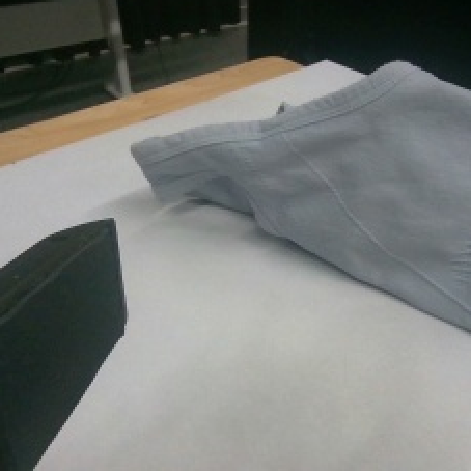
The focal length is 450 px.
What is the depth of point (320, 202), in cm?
29.5
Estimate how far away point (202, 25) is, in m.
2.42
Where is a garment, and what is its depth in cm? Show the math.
Pixel: (403, 191)
Endpoints: (365, 284), (442, 82)
Span in pixels = √((442 - 365)² + (284 - 82)²) = 216 px
Real span ≈ 13.3 cm
Depth = focal length × real span / span in pixels = 450 × 13.3 / 216 = 27.7 cm
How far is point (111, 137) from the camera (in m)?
0.42
